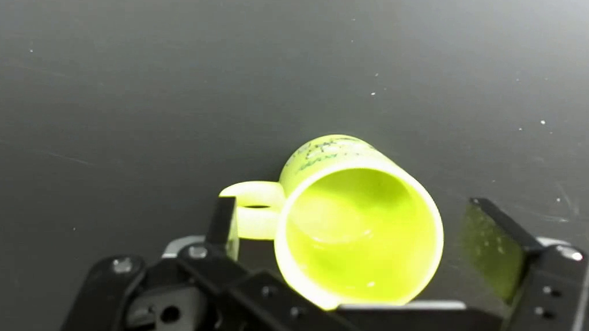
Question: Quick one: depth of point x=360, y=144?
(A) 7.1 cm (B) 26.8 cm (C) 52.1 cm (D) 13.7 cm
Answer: B

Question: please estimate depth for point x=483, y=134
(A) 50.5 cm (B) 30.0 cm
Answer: B

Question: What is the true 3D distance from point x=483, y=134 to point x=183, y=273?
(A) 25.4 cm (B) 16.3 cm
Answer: A

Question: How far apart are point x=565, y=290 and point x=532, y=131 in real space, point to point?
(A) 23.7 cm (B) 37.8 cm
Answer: A

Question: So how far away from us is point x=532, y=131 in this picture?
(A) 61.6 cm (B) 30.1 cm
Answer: B

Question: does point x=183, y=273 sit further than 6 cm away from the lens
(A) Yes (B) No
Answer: A

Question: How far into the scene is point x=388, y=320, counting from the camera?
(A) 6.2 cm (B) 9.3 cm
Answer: B

